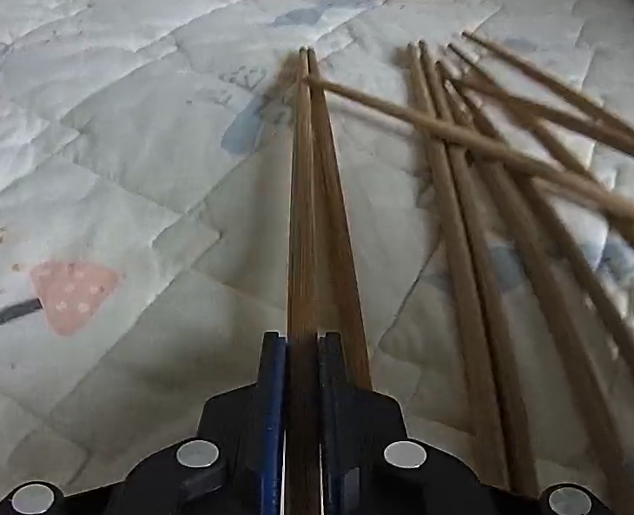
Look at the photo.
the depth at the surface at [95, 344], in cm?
Depth: 13.4 cm.

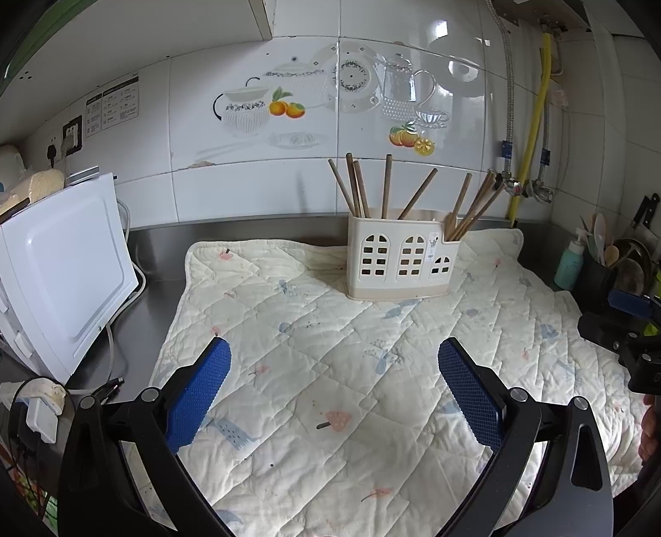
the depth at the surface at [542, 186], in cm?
Depth: 46.0 cm.

